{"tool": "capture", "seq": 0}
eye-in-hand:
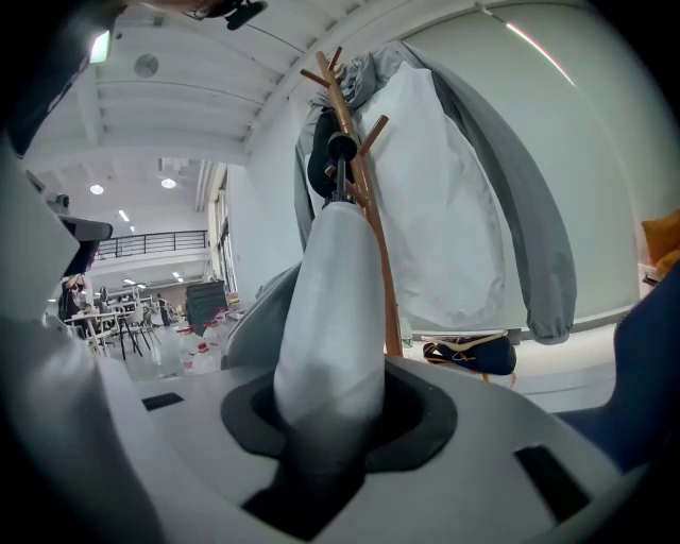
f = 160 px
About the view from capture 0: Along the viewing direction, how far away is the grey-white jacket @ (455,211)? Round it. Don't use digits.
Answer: Eighteen centimetres.
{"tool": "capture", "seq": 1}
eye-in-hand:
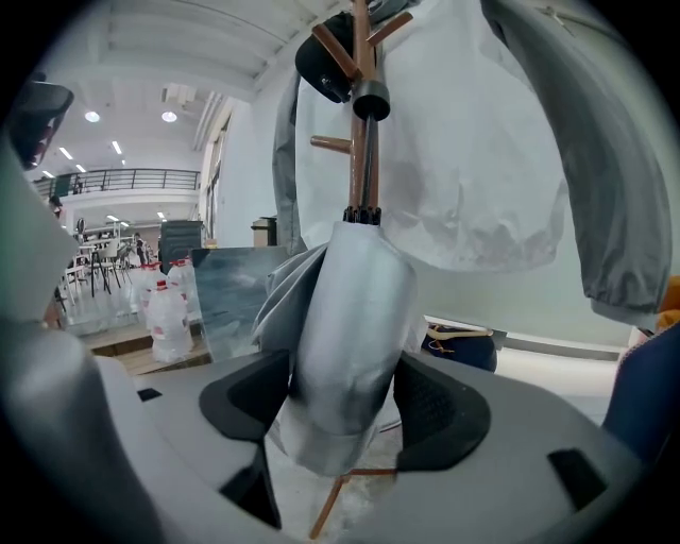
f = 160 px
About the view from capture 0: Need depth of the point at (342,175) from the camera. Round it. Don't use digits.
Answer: Thirteen centimetres.
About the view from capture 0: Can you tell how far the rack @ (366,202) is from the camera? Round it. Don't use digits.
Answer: Twenty-eight centimetres.
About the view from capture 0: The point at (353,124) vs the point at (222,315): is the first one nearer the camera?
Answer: Yes.
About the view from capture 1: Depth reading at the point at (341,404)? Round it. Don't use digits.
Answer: Seven centimetres.
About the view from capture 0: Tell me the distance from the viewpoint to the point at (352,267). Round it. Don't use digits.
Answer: Eight centimetres.
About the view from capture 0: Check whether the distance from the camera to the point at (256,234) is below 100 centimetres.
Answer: No.
